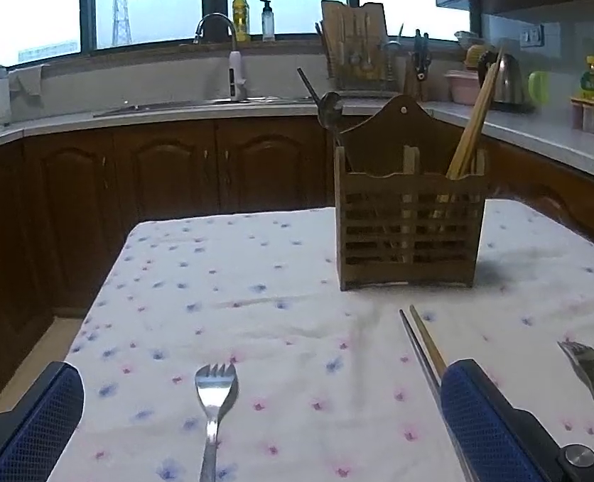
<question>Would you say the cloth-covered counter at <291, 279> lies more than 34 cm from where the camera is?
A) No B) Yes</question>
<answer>B)</answer>
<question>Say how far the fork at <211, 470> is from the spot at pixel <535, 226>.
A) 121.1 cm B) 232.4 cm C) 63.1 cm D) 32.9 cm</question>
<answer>C)</answer>
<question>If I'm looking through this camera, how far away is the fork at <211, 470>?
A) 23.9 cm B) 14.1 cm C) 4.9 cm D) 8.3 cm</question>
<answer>A)</answer>
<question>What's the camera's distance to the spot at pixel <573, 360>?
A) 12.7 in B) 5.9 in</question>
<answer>A)</answer>
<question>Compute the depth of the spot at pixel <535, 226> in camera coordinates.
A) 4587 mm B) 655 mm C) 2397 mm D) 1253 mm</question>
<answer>B)</answer>
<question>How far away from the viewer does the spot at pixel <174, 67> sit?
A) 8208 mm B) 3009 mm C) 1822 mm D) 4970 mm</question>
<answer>C)</answer>
